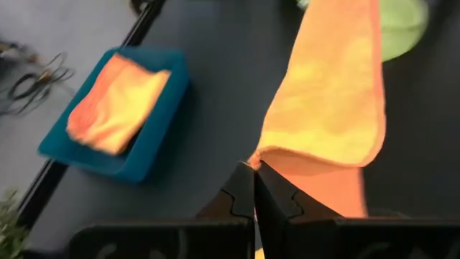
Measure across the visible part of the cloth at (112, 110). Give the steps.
Actual span ≈ 19.1 cm
Opposite edges: (88, 144), (143, 68)
Span in pixels = √((143 − 88)² + (144 − 68)²) = 94 px
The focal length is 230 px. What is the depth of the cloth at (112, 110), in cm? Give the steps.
Distance = focal length × actual span / span in pixels = 230 × 19.1 / 94 = 46.7 cm
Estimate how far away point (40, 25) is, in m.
2.577
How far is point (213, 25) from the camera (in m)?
0.568
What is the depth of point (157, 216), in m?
0.358
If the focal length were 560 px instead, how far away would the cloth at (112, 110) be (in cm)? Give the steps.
Distance = focal length × actual span / span in pixels = 560 × 19.1 / 94 = 113.8 cm
